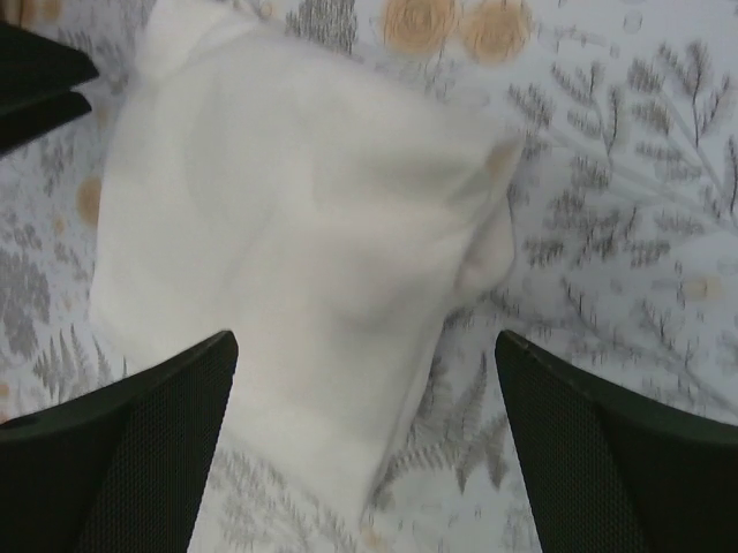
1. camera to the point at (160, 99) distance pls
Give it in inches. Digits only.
10.1
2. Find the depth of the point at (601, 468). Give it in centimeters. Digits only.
8.0
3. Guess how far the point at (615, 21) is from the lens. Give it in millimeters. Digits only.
184
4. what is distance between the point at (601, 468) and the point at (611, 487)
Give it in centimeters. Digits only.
0.4
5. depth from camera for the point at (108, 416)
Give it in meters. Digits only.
0.078
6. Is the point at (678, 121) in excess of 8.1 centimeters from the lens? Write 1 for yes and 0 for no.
1
